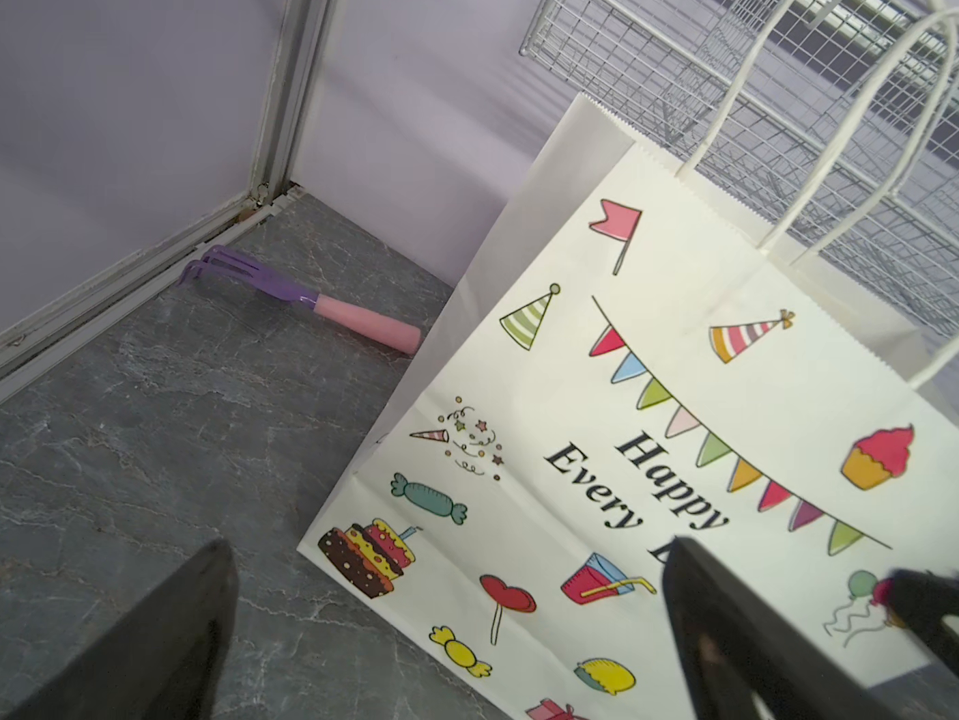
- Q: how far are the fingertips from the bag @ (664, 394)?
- About 11.4 cm
